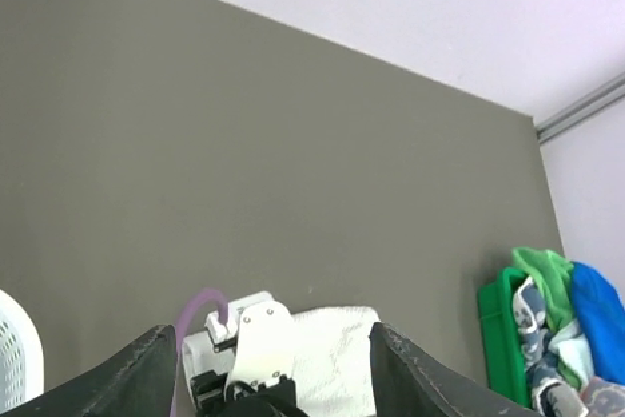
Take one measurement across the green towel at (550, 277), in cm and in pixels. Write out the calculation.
True size: about 10.7 cm
Opposite edges: (534, 249), (572, 317)
Size in the image = sqrt((572 - 534)^2 + (317 - 249)^2) = 78 px
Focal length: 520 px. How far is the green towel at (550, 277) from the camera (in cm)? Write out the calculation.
Depth = focal length * true size / size in the image = 520 * 10.7 / 78 = 71.3 cm
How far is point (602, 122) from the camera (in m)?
0.918
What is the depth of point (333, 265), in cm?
65.5
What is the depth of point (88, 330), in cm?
49.7
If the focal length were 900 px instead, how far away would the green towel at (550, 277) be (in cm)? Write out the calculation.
Depth = focal length * true size / size in the image = 900 * 10.7 / 78 = 123.5 cm
